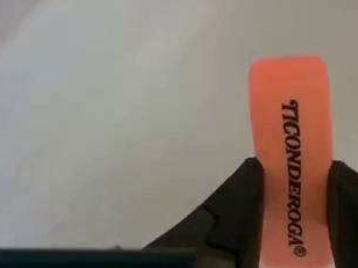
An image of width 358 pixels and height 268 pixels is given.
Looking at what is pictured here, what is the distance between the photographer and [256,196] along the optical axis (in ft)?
0.261

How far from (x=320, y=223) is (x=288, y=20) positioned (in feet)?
0.438

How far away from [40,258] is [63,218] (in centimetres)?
14.7

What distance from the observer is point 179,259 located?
3.6 cm

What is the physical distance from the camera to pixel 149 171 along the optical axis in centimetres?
18.4

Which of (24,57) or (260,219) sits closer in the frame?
(260,219)

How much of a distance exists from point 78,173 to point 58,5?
0.078 m

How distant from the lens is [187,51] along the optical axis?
0.189m

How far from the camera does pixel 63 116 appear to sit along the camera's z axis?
0.181m

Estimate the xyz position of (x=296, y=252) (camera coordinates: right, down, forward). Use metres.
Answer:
(0.033, 0.033, 0.102)

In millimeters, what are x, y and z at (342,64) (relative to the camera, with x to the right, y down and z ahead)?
(92, -39, 199)

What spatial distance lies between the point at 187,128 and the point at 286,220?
0.313ft

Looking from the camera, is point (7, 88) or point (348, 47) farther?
point (348, 47)

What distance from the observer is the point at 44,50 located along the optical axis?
0.182 meters

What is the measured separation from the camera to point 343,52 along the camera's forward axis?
199 millimetres

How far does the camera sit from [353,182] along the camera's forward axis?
0.082 meters

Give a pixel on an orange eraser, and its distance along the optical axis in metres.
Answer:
(291,131), 0.090 metres

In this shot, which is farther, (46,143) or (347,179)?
(46,143)
